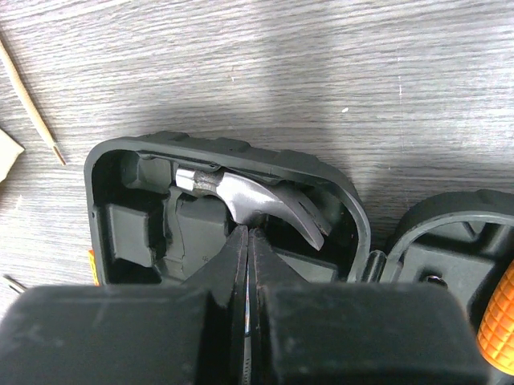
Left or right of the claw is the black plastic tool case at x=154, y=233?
left
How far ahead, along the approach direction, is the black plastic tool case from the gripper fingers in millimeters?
17 millimetres
